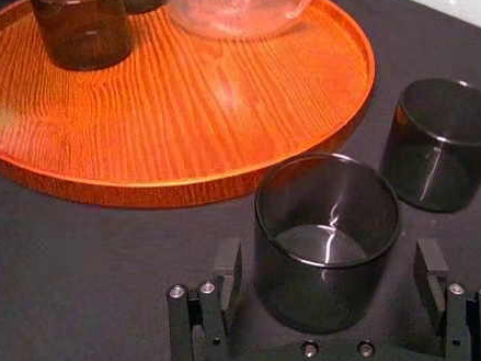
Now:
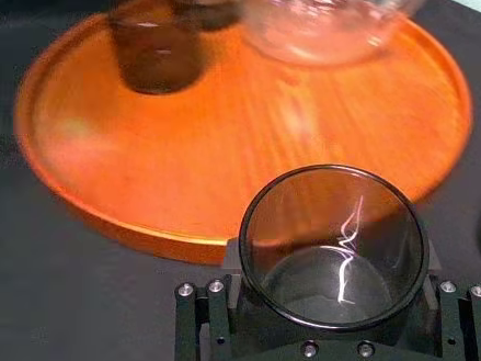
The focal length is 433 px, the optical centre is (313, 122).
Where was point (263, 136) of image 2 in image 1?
[192, 101]
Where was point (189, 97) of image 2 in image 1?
[119, 71]
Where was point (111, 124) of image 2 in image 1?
[44, 99]
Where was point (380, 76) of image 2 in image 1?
[298, 46]
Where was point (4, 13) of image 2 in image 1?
out of view
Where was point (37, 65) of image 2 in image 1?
out of view
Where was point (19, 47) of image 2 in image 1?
out of view
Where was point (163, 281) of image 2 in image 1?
[107, 224]
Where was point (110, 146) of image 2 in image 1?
[45, 118]
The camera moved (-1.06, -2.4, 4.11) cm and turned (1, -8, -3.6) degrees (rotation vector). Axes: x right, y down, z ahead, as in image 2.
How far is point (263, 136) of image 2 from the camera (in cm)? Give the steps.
Same point in image 1: (192, 101)
Lens distortion: small
Corrected for the turn = (192, 101) rotated by (-1, 8, 3.6) degrees = (256, 104)
Disparity in y = 104 - 136 = -32 px
Pixels from centre = 104 - 122 = -18 px
Depth = (focal length × move down - pixels from centre × move ahead) / disparity = (433 × (-2.4) - (-18) × 4.11) / (-32) = (-1039.2 - (-73.98)) / (-32) = -965.22 / (-32) = 30.2 cm
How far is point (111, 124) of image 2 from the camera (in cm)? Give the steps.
Same point in image 1: (44, 99)
Lens distortion: small
Corrected for the turn = (44, 99) rotated by (-1, 8, 3.6) degrees = (123, 94)
Disparity in y = 94 - 124 = -30 px
Pixels from centre = 94 - 122 = -28 px
Depth = (focal length × move down - pixels from centre × move ahead) / disparity = (433 × (-2.4) - (-28) × 4.11) / (-30) = (-1039.2 - (-115.08)) / (-30) = -924.12 / (-30) = 30.8 cm
